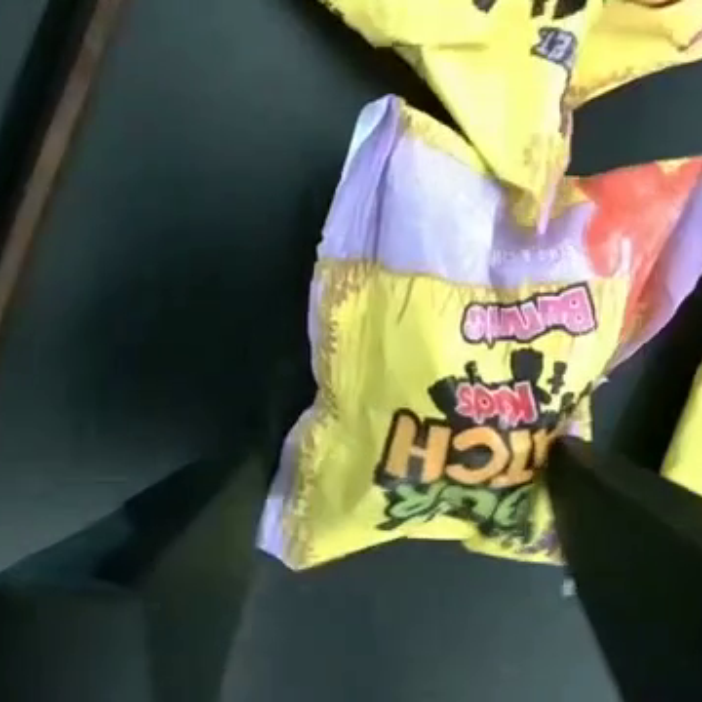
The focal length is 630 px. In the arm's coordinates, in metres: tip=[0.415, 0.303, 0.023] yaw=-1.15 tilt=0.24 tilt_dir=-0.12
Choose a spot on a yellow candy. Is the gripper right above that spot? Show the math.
Yellow candy: pixel (472, 381)
Spot straight below the gripper: (409, 466)
Error right in the image ≈ 0.007 m
Error up in the image ≈ 0.018 m
Image right, in the arm's axes = (cos(yaw), sin(yaw)) = (cos(-1.15), sin(-1.15)) = (0.408, -0.913)
Image up, in the arm's axes = (-sin(yaw), cos(yaw)) = (0.913, 0.408)
Move = error right * image right + error up * image up = 0.007 * (0.408, -0.913) + 0.018 * (0.913, 0.408) = (0.019, 0.001) m
Goal = tip + move = (0.415, 0.303) + (0.019, 0.001) = (0.434, 0.304) m
Distance to move = sqrt(0.019^2 + 0.001^2) = 0.019 m
Lined up (within 0.02 m)? 0.019 < 0.02, so yes
